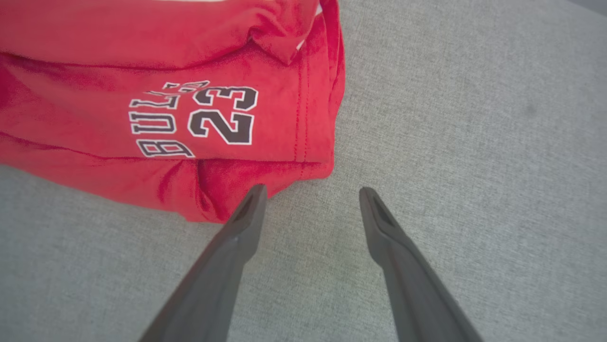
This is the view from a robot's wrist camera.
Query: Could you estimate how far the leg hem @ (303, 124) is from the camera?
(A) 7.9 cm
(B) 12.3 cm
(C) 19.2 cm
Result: (B) 12.3 cm
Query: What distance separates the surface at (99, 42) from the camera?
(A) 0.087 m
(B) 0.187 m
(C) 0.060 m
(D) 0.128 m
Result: (D) 0.128 m
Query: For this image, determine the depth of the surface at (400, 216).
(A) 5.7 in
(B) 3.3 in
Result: (A) 5.7 in
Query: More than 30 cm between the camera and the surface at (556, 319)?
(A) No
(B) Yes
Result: (A) No
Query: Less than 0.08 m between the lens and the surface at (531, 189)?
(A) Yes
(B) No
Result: (B) No
